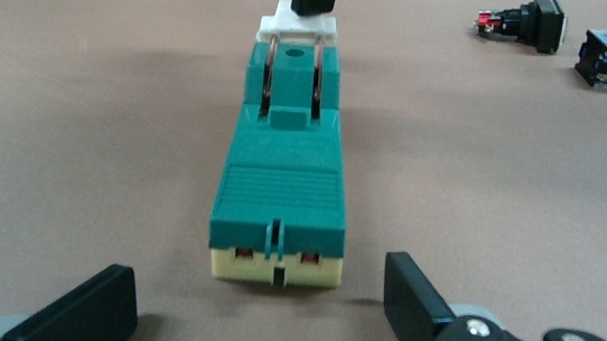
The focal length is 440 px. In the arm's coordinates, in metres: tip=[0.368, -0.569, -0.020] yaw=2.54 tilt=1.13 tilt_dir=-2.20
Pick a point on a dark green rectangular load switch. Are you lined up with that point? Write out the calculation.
Dark green rectangular load switch: at (282, 173)
Going straight down, the gripper lands at: (260, 273)
Offset right in the image ≈ 0.007 m
Offset up in the image ≈ 0.009 m
Image right, in the arm's axes = (cos(yaw), sin(yaw)) = (cos(2.54), sin(2.54)) = (-0.824, 0.566)
Image up, in the arm's axes = (-sin(yaw), cos(yaw)) = (-0.566, -0.824)
Move = offset right × image right + offset up × image up = 0.007 × (-0.824, 0.566) + 0.009 × (-0.566, -0.824) = (-0.011, -0.003) m
Goal = tip + move = (0.368, -0.569) + (-0.011, -0.003) = (0.357, -0.572) m
Distance to move = √((-0.011)² + (-0.003)²) = 0.011 m
Lined up (within 0.02 m)? 0.011 < 0.02, so yes
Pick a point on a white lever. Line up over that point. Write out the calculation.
White lever: at (298, 25)
Going straight down, the gripper lands at: (260, 273)
Offset right in the image ≈ 0.014 m
Offset up in the image ≈ 0.101 m
Image right, in the arm's axes = (cos(yaw), sin(yaw)) = (cos(2.54), sin(2.54)) = (-0.824, 0.566)
Image up, in the arm's axes = (-sin(yaw), cos(yaw)) = (-0.566, -0.824)
Move = offset right × image right + offset up × image up = 0.014 × (-0.824, 0.566) + 0.101 × (-0.566, -0.824) = (-0.069, -0.075) m
Goal = tip + move = (0.368, -0.569) + (-0.069, -0.075) = (0.299, -0.644) m
Distance to move = √((-0.069)² + (-0.075)²) = 0.102 m
Lined up before moving (within 0.02 m)? 0.102 ≥ 0.02, so no
